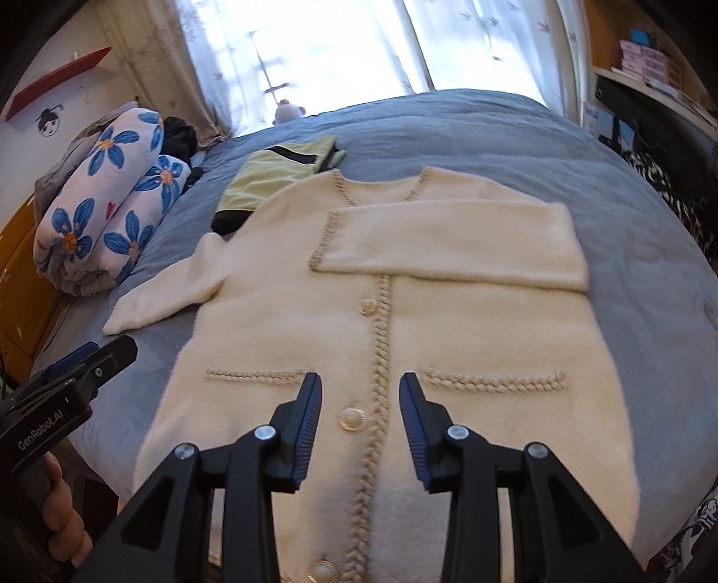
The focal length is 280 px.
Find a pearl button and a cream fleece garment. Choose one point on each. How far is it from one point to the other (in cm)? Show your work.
Pearl button: pixel (352, 418), depth ≈ 20.6 cm
Cream fleece garment: pixel (452, 278), depth ≈ 30.0 cm
Offset across the image ≈ 16.4 cm
Depth offset = 30.0 − 20.6 = 9.4 cm
Straight-line distance = √(offset across the image² + depth offset²) = √(16.4² + 9.4²) = 18.9 cm
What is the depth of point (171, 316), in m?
0.40
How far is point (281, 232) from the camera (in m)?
0.44
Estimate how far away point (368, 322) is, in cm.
28.5
